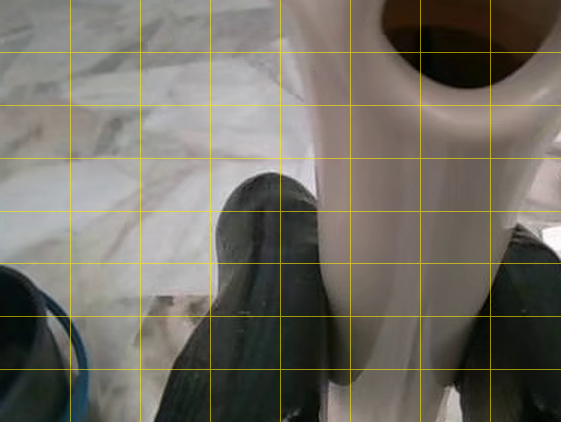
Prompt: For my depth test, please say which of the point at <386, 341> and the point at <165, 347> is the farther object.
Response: point at <165, 347>

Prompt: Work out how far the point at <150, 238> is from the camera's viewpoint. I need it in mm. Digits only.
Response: 1165

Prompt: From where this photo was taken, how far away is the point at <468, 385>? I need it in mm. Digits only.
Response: 83

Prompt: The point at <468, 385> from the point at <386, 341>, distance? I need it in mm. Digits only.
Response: 18

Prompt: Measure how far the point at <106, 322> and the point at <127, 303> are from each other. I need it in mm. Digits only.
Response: 45

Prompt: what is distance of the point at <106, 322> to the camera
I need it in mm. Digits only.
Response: 1041

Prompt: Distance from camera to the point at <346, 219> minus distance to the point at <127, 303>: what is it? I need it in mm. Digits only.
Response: -1000

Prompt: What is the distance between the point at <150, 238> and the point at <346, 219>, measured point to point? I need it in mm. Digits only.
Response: 1131

